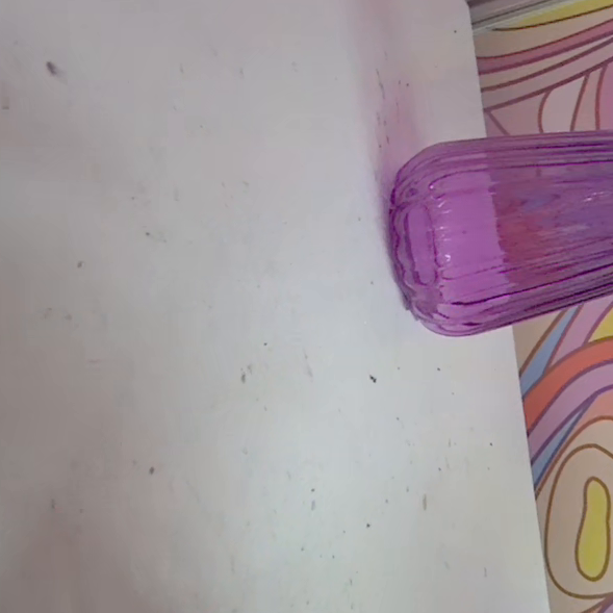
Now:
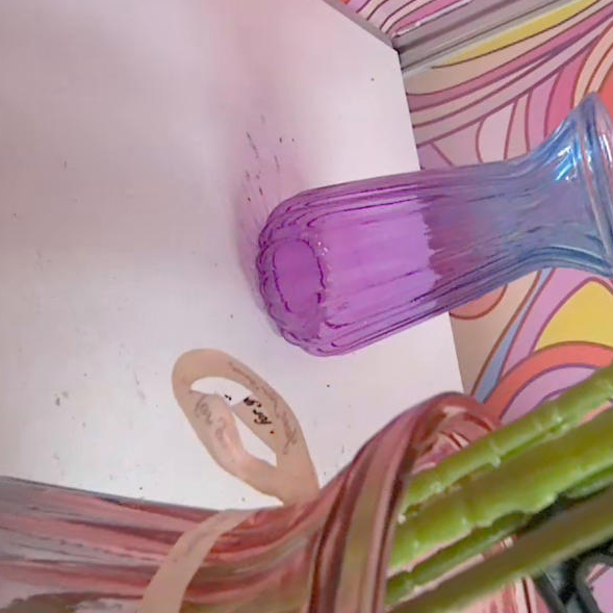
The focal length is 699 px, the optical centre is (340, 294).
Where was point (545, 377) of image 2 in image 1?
[600, 370]
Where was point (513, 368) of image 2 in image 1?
[563, 359]
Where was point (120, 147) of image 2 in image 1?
[283, 60]
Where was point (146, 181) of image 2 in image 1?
[304, 108]
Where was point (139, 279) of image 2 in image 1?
[303, 228]
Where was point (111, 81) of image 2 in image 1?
out of view
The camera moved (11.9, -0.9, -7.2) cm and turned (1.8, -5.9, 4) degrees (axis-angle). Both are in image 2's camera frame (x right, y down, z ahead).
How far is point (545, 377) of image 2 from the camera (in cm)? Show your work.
Match in image 1: (600, 370)
Lens distortion: small
Without the rotation = (600, 370) rotated by (-1.8, 5.9, -4) degrees = (692, 374)
Disparity in x = 692 - 545 = 147 px
Pixels from centre = 692 - 340 = 352 px
Depth = (focal length * move right - pixels from centre * move ahead) / disparity = (699 * 11.9 - 352 * (-7.2)) / 147 = (8318.1 - (-2534.4)) / 147 = 10852.5 / 147 = 73.8 cm
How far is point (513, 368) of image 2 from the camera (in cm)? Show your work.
Match in image 1: (563, 359)
Lens distortion: small
Without the rotation = (563, 359) rotated by (-1.8, 5.9, -4) degrees = (651, 365)
Disparity in x = 651 - 513 = 138 px
Pixels from centre = 651 - 340 = 311 px
Depth = (focal length * move right - pixels from centre * move ahead) / disparity = (699 * 11.9 - 311 * (-7.2)) / 138 = (8318.1 - (-2239.2)) / 138 = 10557.3 / 138 = 76.5 cm
